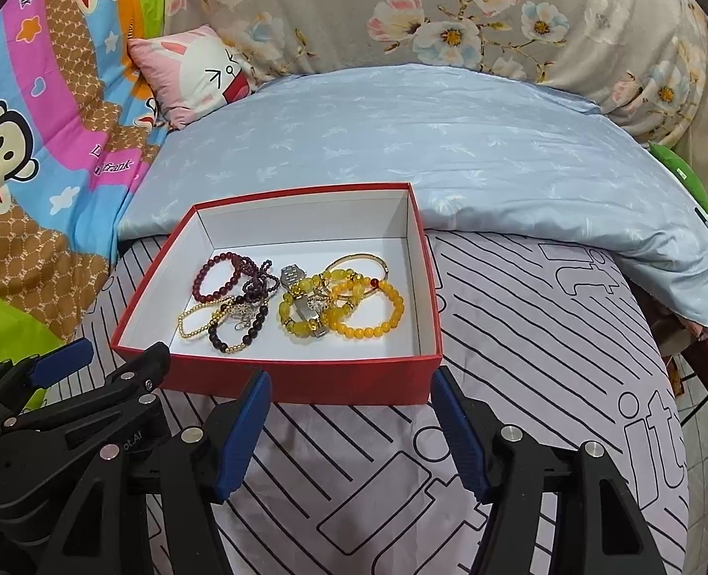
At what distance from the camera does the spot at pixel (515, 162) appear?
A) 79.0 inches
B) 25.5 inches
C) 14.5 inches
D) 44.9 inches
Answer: C)
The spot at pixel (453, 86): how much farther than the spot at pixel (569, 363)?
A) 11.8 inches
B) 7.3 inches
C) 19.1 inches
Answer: C)
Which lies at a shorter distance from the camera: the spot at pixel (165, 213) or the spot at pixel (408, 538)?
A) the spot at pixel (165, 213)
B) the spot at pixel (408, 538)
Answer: B)
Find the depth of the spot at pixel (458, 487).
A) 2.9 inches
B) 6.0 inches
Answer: B)
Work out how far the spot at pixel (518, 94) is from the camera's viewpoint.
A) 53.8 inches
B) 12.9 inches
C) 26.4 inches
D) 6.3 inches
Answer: C)
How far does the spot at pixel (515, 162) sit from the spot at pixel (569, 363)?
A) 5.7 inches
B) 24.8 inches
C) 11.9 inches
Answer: C)
